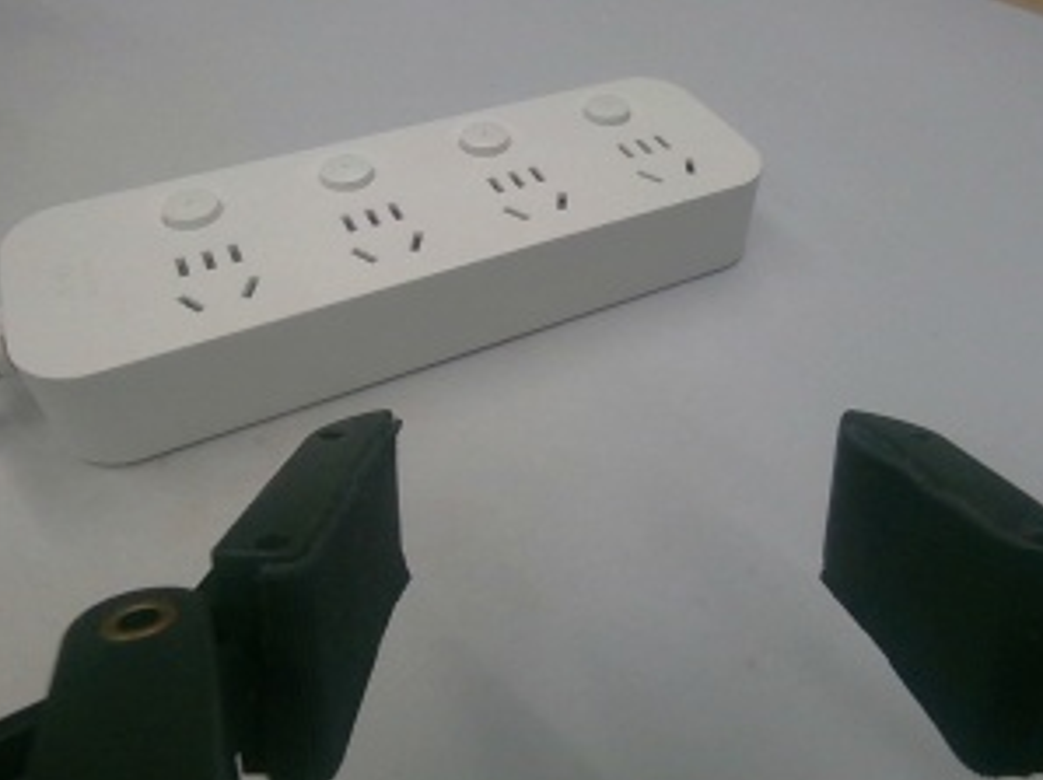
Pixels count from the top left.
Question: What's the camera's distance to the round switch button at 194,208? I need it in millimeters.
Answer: 198 millimeters

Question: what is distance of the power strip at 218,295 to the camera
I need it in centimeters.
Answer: 17.9 centimeters

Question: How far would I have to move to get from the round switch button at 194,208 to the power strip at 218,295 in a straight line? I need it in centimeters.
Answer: 3.5 centimeters

